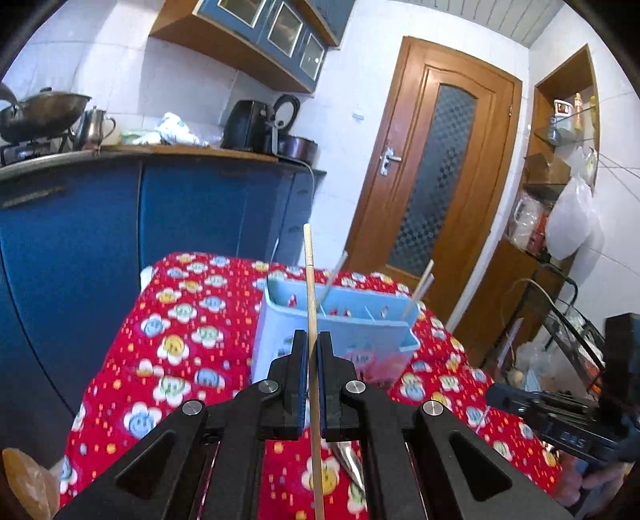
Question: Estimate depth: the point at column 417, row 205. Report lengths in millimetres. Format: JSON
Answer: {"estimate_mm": 1377}

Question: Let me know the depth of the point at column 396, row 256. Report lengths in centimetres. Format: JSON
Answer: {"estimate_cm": 152.6}

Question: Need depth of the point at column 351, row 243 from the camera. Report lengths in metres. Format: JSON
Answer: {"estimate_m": 1.586}

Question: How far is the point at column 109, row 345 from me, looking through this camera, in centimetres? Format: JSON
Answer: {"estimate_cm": 48.9}

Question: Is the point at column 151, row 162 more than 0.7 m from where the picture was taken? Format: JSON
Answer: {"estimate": false}

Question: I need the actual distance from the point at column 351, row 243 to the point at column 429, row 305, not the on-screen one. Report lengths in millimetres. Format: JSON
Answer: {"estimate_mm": 683}

